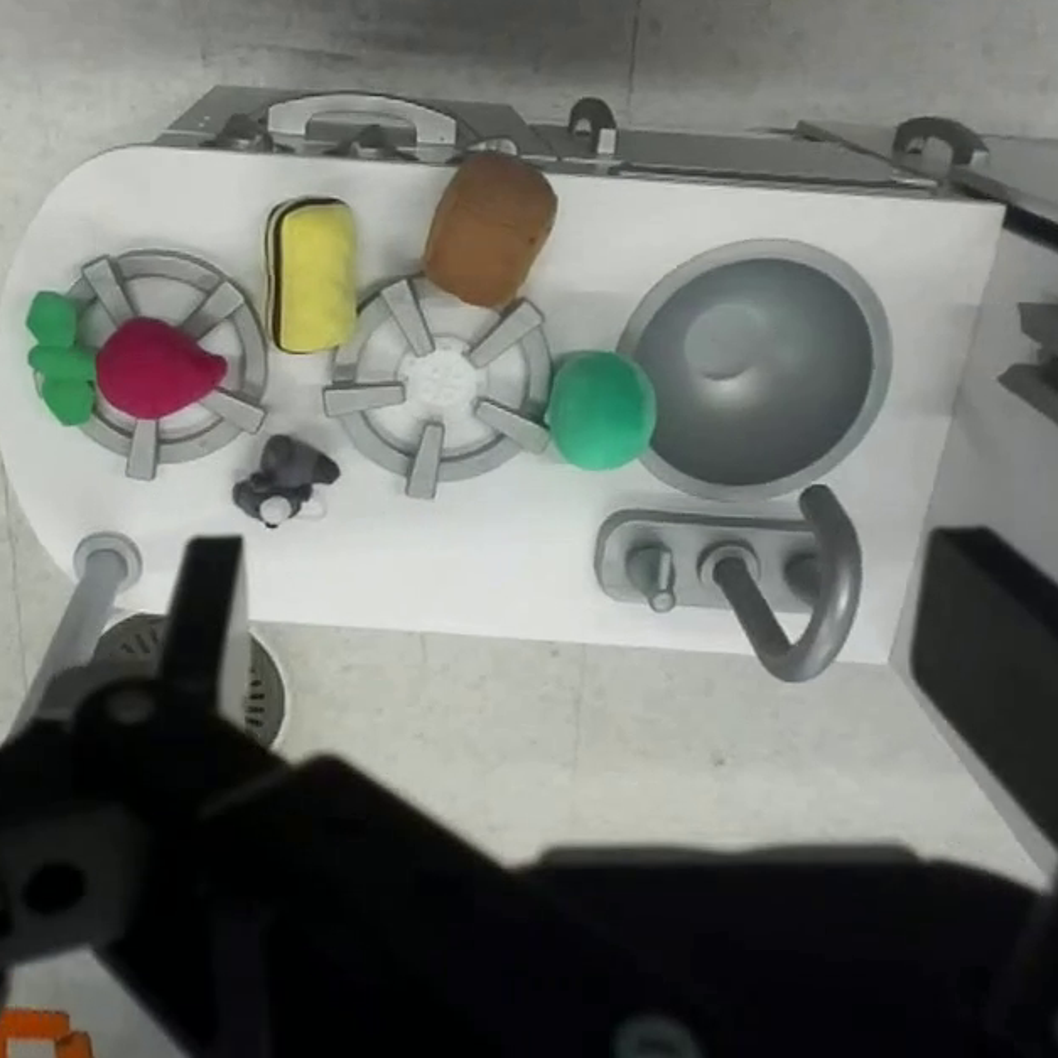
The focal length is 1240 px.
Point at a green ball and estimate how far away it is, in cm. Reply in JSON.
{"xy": [601, 409], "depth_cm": 68.1}
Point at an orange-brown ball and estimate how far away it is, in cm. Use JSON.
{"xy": [493, 230], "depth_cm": 63.6}
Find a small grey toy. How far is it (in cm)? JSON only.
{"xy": [287, 480], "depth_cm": 74.0}
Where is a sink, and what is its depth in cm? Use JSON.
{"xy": [765, 372], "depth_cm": 74.3}
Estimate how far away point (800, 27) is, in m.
1.095
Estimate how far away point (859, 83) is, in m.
1.110
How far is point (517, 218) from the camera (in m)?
0.634
